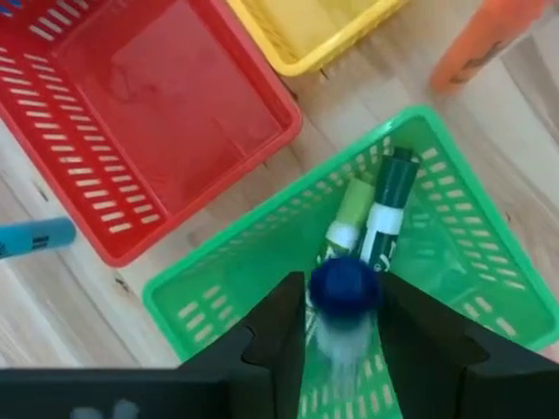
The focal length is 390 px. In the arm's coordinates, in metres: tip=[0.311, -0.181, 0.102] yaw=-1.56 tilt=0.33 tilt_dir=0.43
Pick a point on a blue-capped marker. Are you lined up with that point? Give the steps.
Blue-capped marker: at (340, 298)
Where the gripper would land: (340, 283)
Offset right in the image ≈ 0.001 m
Offset up in the image ≈ 0.000 m
Image right, in the arm's axes = (cos(yaw), sin(yaw)) = (cos(-1.56), sin(-1.56)) = (0.011, -1.000)
Image up, in the arm's axes = (-sin(yaw), cos(yaw)) = (1.000, 0.011)
Move = offset right × image right + offset up × image up = 0.001 × (0.011, -1.000) + 0.000 × (1.000, 0.011) = (0.000, -0.001) m
New position = tip + move = (0.311, -0.181) + (0.000, -0.001) = (0.311, -0.182) m
Length of the move = √(0.000² + (-0.001)²) = 0.001 m
Lined up (within 0.02 m)? 0.001 < 0.02, so yes
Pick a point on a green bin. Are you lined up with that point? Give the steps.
Green bin: at (493, 304)
Where the gripper would land: (340, 283)
Offset right in the image ≈ 0.072 m
Offset up in the image ≈ -0.029 m
Image right, in the arm's axes = (cos(yaw), sin(yaw)) = (cos(-1.56), sin(-1.56)) = (0.011, -1.000)
Image up, in the arm's axes = (-sin(yaw), cos(yaw)) = (1.000, 0.011)
Move = offset right × image right + offset up × image up = 0.072 × (0.011, -1.000) + (-0.029) × (1.000, 0.011) = (-0.028, -0.072) m
New position = tip + move = (0.311, -0.181) + (-0.028, -0.072) = (0.283, -0.253) m
Length of the move = √((-0.028)² + (-0.072)²) = 0.077 m
Lined up (within 0.02 m)? 0.077 ≥ 0.02, so no
